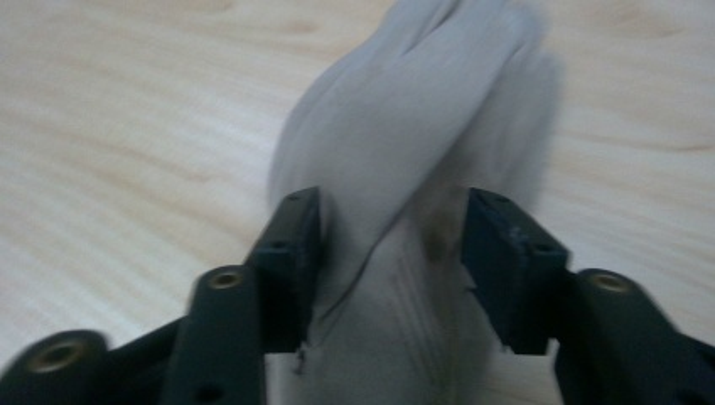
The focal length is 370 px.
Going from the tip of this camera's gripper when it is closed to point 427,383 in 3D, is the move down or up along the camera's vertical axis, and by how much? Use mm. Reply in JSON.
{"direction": "down", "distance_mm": 35}

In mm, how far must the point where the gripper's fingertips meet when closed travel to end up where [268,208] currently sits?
56

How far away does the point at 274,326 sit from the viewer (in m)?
0.075

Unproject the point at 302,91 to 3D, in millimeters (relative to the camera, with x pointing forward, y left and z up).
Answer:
(170, 25, 52)

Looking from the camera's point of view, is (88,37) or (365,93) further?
(88,37)

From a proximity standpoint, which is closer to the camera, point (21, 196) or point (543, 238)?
point (543, 238)

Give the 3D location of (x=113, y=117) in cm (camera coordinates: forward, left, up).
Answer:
(17.0, 11.3, 4.0)

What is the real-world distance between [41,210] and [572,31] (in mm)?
255

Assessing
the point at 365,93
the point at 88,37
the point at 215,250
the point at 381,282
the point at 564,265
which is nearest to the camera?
the point at 564,265

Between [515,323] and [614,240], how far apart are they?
0.302 feet

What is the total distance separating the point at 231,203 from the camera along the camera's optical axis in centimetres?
15.0

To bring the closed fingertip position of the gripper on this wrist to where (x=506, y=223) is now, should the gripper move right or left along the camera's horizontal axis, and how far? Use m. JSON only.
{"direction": "right", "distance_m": 0.024}

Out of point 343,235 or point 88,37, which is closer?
point 343,235

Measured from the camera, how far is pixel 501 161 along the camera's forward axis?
0.399 feet

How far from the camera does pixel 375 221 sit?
0.098 metres

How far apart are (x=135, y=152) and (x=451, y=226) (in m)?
0.140

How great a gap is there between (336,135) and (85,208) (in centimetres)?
11.8

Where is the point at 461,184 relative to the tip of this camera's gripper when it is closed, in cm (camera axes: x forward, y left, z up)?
(0.0, -2.3, 1.4)

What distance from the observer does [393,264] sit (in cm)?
9.5

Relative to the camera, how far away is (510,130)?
0.416ft

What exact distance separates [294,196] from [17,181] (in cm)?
14.7

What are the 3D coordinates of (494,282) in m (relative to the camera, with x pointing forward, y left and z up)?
(0.079, -0.030, -0.017)

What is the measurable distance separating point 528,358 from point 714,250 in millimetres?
90

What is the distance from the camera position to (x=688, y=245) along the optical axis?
0.442ft

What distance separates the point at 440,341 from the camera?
0.300ft

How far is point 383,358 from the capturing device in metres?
0.089

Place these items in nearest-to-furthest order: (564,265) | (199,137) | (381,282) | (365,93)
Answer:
(564,265) < (381,282) < (365,93) < (199,137)
